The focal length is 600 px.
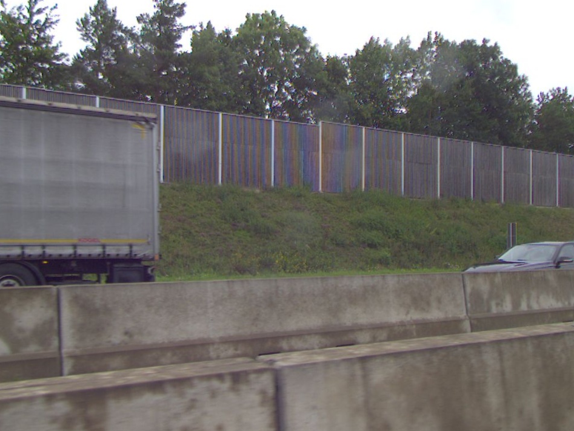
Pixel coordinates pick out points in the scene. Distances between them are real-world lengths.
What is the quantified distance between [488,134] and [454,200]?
873 cm

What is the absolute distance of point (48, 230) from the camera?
434 inches

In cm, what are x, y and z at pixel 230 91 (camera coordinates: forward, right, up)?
(4018, -389, 800)

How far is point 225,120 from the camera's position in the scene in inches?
1501

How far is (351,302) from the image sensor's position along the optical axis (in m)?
7.99

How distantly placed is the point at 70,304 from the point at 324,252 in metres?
26.7

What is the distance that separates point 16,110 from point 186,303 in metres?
6.40

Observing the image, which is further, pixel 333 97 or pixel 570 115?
pixel 570 115

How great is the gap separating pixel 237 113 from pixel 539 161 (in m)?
32.5

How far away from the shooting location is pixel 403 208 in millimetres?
42220

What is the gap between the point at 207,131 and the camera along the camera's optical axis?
13.1 meters

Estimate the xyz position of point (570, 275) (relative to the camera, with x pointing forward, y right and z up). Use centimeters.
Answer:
(1089, 493, -102)

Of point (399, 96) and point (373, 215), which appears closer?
point (373, 215)

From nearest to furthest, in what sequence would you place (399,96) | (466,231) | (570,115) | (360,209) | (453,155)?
(360,209) → (466,231) → (399,96) → (453,155) → (570,115)

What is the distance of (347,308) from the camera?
7896 mm

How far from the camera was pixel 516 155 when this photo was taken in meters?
55.4

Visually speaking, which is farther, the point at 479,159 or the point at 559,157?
the point at 559,157

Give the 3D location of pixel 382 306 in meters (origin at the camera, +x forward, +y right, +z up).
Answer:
(8.27, 1.29, -1.20)

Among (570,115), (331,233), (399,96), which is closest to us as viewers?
(331,233)

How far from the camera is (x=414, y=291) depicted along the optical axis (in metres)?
8.64

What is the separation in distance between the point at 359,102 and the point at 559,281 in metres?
36.9

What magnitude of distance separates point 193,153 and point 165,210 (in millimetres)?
1403

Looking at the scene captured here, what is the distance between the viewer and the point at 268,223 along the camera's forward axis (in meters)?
33.7
